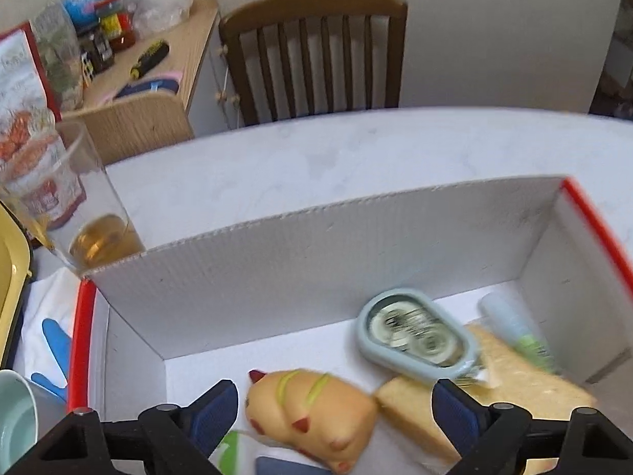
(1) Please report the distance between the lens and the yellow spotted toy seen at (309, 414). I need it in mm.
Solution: Its depth is about 188 mm.
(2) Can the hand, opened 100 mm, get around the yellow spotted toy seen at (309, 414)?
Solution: Yep.
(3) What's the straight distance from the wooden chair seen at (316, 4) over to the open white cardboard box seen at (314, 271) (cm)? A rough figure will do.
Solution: It comes to 84 cm.
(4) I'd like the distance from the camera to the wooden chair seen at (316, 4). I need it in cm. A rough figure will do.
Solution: About 72 cm from the camera.
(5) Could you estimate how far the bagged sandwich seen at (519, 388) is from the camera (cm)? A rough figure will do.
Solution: 18 cm, roughly.
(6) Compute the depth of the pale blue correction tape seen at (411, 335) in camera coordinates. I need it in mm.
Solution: 218 mm or so.
